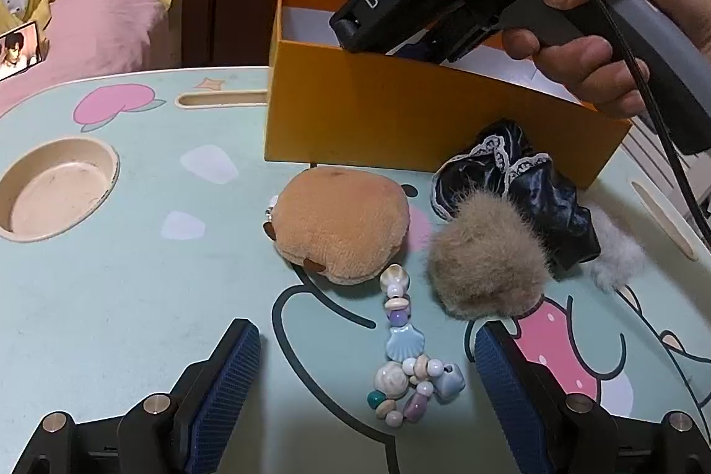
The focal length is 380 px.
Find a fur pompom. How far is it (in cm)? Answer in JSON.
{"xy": [481, 257], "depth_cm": 12.4}
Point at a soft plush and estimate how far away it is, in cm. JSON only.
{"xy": [339, 229], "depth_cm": 13.2}
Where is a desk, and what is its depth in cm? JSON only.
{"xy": [89, 310], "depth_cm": 11.1}
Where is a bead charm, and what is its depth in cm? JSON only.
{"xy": [407, 366], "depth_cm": 11.9}
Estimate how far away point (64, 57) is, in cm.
37.8
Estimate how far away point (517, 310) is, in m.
0.15
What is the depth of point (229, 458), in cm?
9.3
